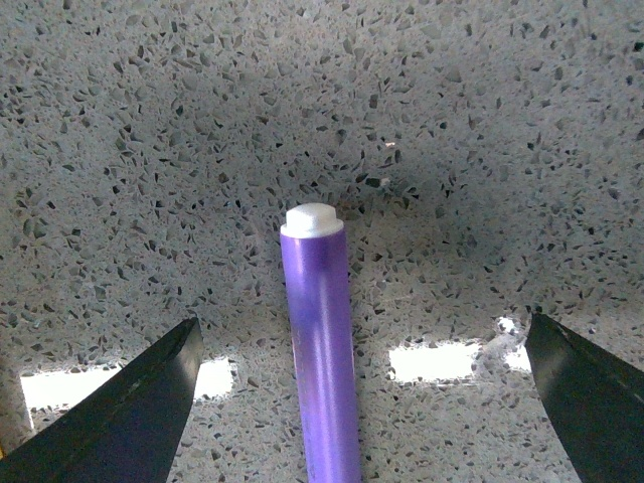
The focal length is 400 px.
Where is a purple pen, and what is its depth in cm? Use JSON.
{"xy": [314, 236], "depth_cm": 9.2}
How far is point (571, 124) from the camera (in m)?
0.102
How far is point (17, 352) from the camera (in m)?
0.109
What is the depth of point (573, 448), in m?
0.086
